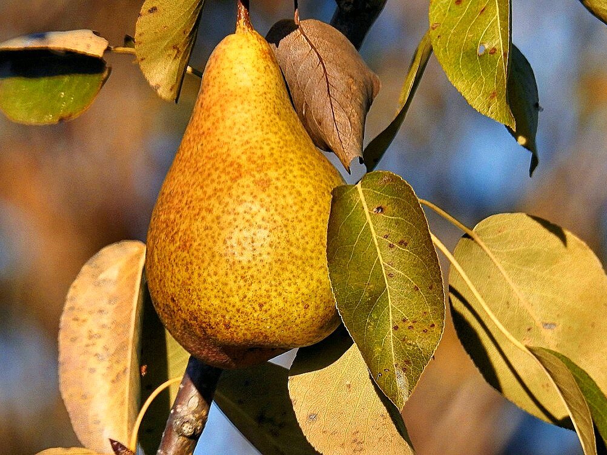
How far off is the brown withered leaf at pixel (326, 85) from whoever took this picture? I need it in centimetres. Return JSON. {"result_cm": 33.8}
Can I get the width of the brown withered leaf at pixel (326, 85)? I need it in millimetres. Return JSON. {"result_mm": 26}
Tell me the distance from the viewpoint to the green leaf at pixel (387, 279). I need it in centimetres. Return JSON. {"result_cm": 30.9}
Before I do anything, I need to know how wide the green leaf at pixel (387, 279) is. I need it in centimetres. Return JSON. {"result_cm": 3.1}
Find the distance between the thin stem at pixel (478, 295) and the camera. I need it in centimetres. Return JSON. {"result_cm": 36.1}
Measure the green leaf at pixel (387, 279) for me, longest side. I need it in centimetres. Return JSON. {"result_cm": 6.6}
